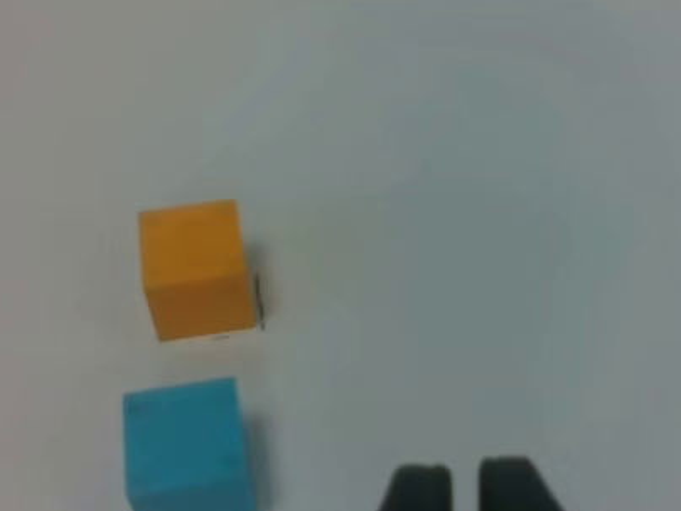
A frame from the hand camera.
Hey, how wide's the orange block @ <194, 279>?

4 centimetres

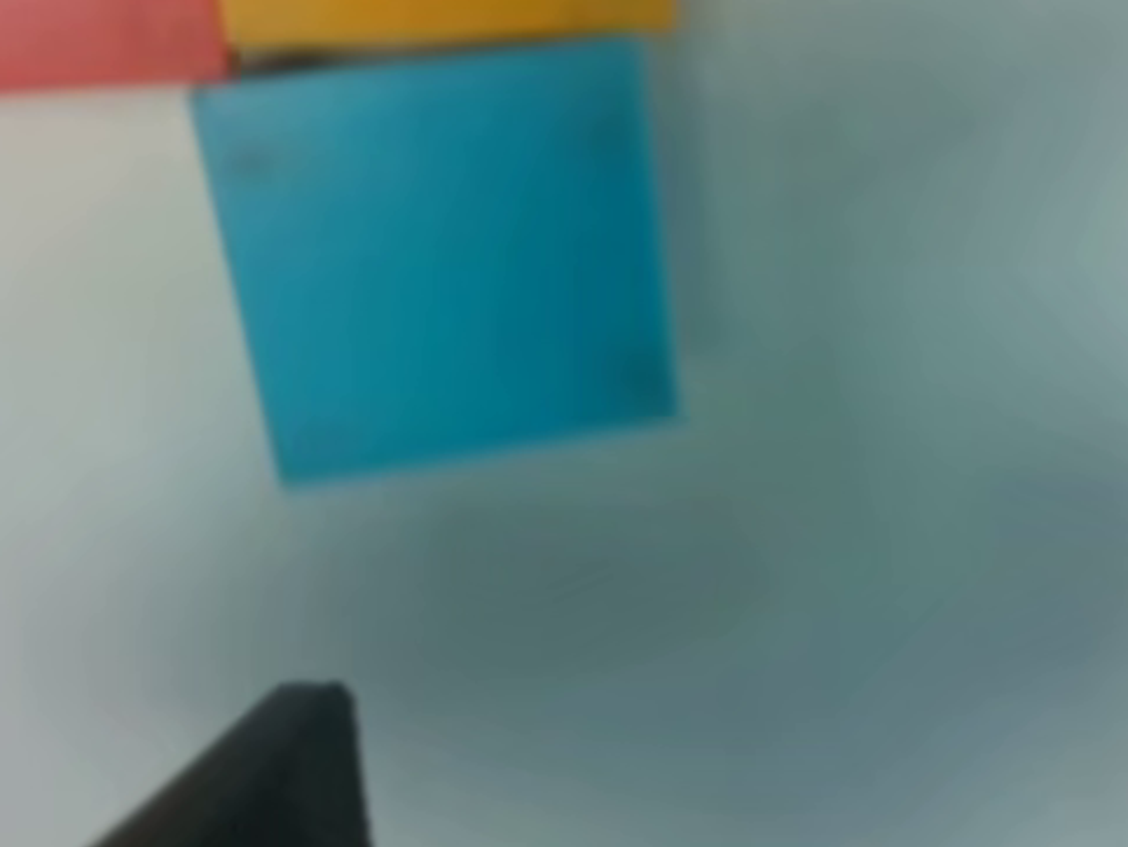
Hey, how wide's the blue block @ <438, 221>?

4 centimetres

